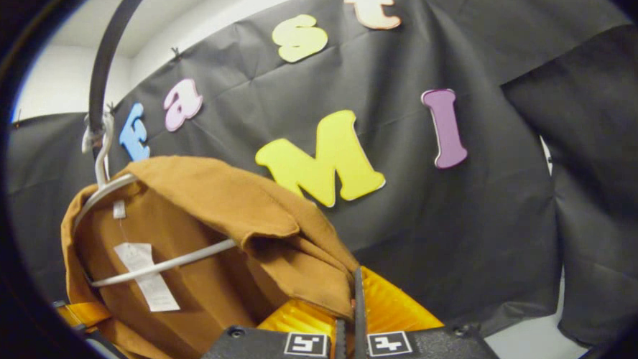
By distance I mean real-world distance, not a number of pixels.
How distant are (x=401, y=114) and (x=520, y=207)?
0.568 m

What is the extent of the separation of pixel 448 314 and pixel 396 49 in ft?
4.170

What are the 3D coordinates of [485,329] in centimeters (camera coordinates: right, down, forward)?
(80.2, 88.0, 68.1)

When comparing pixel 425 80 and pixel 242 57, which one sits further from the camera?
pixel 242 57

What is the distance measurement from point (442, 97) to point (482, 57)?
26.3 centimetres

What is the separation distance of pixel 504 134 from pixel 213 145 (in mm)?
1005

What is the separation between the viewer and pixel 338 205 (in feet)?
2.287

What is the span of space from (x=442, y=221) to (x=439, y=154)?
0.249 m

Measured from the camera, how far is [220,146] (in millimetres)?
743

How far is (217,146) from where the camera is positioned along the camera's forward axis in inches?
29.33

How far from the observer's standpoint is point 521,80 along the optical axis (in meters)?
0.442

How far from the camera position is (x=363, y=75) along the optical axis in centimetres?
67.9

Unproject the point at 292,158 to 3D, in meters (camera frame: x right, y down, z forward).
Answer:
(-0.083, -0.075, 0.714)

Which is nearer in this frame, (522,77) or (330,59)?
(522,77)

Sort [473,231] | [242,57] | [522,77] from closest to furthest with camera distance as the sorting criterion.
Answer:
[522,77] < [473,231] < [242,57]

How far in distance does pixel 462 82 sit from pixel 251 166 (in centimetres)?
79.8

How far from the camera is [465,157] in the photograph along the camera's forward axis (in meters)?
0.629

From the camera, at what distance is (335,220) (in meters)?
0.695

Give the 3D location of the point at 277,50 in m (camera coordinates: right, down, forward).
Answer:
(-0.176, -0.555, 0.743)

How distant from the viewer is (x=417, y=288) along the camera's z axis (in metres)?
0.707

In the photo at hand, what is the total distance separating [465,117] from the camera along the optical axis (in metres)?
0.628

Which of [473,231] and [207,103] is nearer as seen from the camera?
[473,231]

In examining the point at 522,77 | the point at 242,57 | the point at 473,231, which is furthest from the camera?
the point at 242,57
